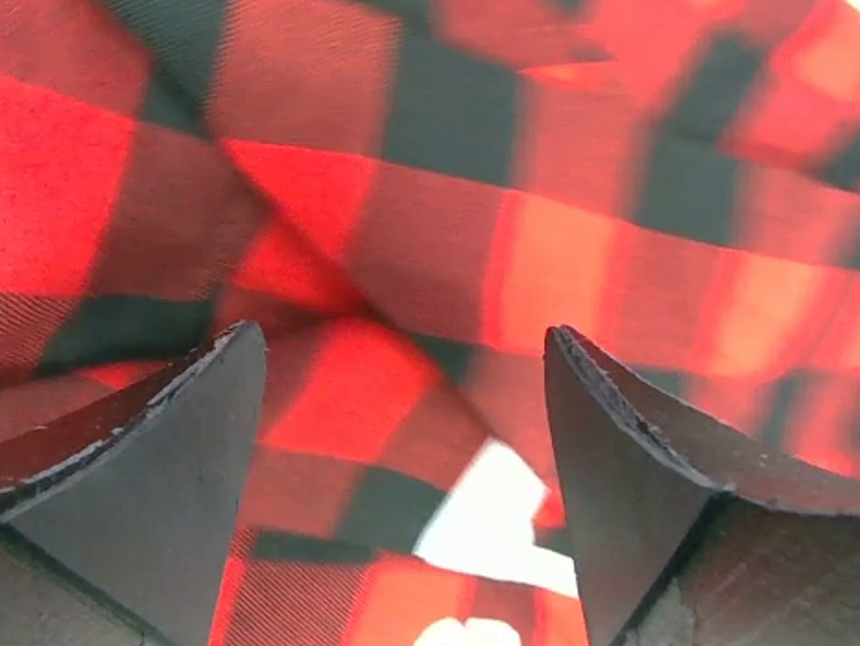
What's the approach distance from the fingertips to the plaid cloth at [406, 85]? Approximately 1.6 inches.
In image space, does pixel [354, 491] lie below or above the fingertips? Below.
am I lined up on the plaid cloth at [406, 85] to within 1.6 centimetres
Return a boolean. False
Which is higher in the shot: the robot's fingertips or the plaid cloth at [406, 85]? The plaid cloth at [406, 85].
